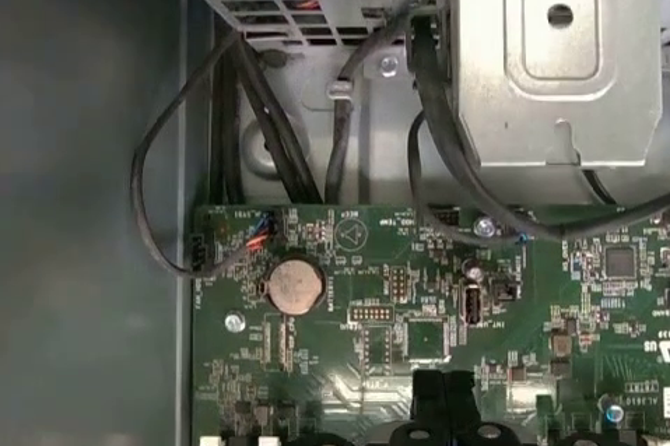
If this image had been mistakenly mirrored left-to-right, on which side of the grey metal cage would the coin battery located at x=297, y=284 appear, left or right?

Right

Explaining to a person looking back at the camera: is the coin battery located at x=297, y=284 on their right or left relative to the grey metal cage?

Right

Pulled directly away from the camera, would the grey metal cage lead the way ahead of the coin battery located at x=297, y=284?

No

